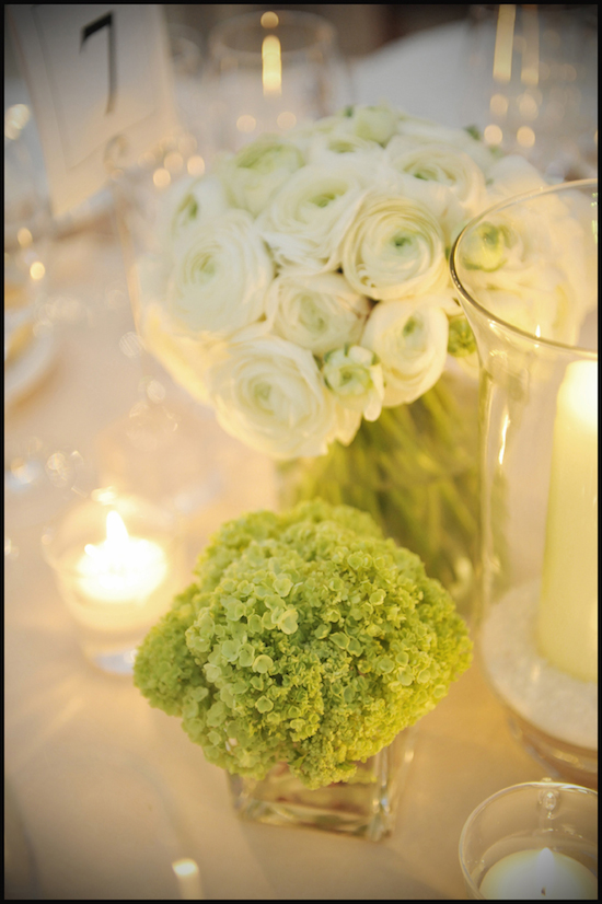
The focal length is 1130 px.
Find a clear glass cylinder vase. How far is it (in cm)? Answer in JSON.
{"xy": [411, 478], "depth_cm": 60.5}
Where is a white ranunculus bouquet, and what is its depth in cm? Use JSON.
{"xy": [321, 273], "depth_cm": 52.3}
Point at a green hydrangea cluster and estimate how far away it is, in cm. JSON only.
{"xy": [302, 645], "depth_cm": 47.4}
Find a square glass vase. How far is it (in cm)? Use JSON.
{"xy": [335, 798], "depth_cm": 52.4}
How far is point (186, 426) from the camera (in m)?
0.84
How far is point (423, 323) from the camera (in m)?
0.52
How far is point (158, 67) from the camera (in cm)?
73.5
